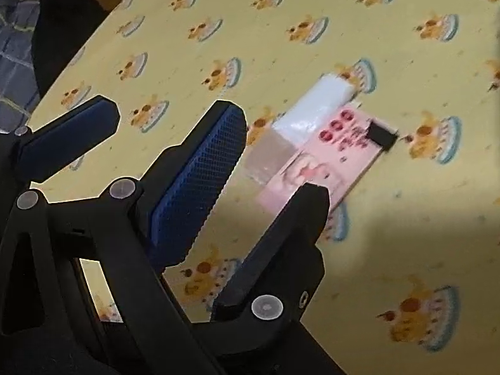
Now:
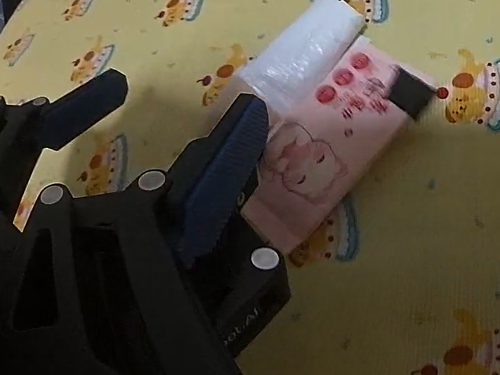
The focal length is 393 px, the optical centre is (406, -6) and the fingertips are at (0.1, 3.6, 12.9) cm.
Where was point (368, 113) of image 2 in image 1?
[355, 148]
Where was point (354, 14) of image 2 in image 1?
[349, 85]
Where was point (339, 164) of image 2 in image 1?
[338, 179]
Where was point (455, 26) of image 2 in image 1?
[421, 94]
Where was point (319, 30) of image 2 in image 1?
[325, 96]
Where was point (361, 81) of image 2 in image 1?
[349, 128]
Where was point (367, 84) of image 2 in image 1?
[354, 130]
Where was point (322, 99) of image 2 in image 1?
[323, 138]
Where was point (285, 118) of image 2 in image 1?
[301, 150]
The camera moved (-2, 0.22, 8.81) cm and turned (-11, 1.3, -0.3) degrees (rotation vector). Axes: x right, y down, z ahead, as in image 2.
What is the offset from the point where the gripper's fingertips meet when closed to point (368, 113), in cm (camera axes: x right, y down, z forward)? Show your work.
In image 1: (355, 148)
Lens distortion: too large to triangulate
Estimated depth ~ 15.3 cm
Right of the camera ~ -1.5 cm
Down from the camera ~ 4.8 cm
From the fingertips = (right, down, depth) - fingertips = (-1.5, 4.8, 15.3) - (0.1, 3.6, 12.9) = (-1.6, 1.2, 2.4) cm
Between the fingers? no
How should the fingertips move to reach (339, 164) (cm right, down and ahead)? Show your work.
In image 1: (338, 179)
Lens distortion: too large to triangulate
Estimated depth ~ 13.8 cm
Right of the camera ~ -2.6 cm
Down from the camera ~ 6.5 cm
From the fingertips = (right, down, depth) - fingertips = (-2.6, 6.5, 13.8) - (0.1, 3.6, 12.9) = (-2.7, 2.9, 0.9) cm
Between the fingers? no
